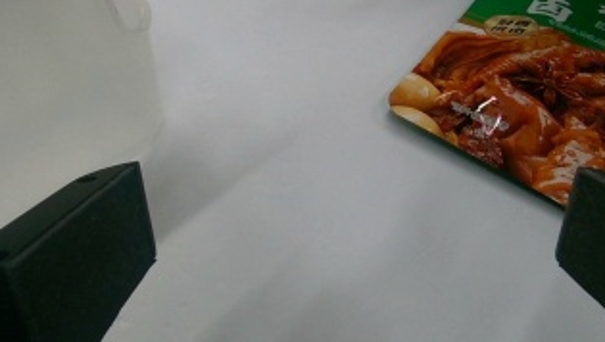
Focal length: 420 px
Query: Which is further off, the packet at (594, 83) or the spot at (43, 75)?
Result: The packet at (594, 83)
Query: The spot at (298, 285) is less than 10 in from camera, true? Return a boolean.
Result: True
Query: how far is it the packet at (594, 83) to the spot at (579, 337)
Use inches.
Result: 4.6 in
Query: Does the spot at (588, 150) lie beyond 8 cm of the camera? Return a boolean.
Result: True
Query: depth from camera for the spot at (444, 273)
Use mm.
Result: 142 mm
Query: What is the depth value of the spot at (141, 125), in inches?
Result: 6.4 in
